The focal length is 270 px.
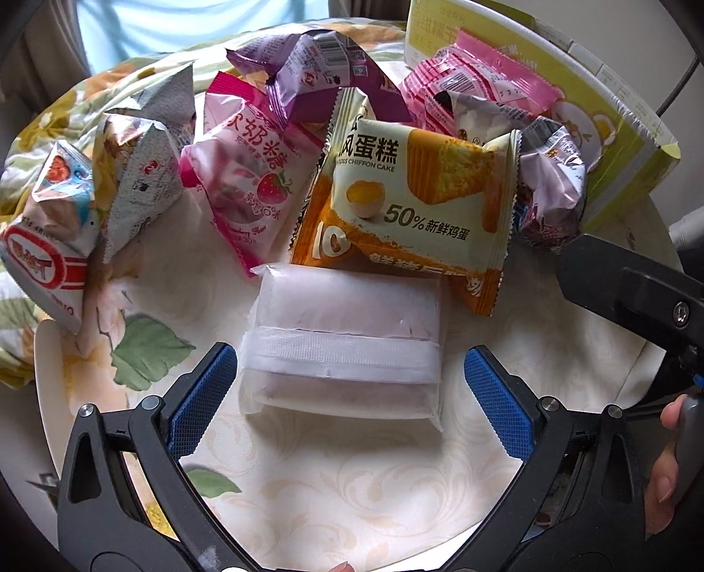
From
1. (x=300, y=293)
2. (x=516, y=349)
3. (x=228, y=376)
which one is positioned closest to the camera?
(x=228, y=376)

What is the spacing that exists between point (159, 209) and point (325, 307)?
6.16 inches

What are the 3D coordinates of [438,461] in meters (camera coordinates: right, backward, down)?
(0.046, -0.113, 0.101)

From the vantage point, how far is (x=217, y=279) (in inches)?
5.80

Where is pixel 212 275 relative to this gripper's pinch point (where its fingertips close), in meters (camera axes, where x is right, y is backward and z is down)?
(-0.083, -0.017, -0.032)

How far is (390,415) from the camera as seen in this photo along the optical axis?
108 mm

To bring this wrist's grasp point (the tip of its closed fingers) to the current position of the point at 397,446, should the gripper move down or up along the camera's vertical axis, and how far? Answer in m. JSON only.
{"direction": "down", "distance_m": 0.055}

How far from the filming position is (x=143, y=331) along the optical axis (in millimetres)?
129

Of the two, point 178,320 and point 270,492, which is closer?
point 270,492

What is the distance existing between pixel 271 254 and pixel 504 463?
19.0 centimetres

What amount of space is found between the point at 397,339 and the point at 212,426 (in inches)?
4.26

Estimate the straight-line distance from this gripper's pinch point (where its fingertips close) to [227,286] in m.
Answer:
0.078

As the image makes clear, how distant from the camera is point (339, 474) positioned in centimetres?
10.9

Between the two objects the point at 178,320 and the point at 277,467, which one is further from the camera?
the point at 178,320

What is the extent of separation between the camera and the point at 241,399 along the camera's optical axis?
4.79 inches

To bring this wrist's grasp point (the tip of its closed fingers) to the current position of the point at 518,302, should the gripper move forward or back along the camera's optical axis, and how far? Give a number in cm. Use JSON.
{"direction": "forward", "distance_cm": 2.4}

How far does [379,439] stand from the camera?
118 mm

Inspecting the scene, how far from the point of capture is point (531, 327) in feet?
0.485

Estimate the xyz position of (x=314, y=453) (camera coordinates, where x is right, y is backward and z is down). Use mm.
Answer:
(-19, -113, 92)

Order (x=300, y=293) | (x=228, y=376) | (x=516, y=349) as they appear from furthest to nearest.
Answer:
(x=516, y=349), (x=300, y=293), (x=228, y=376)

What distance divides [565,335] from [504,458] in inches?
3.77

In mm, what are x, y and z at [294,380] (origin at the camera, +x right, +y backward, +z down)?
(-24, -106, 46)

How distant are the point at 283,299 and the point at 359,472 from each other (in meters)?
0.097

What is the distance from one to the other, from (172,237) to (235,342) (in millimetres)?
87

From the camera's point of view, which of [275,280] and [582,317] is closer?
[275,280]

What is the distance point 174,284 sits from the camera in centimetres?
14.3

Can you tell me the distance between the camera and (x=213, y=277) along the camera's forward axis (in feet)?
0.483
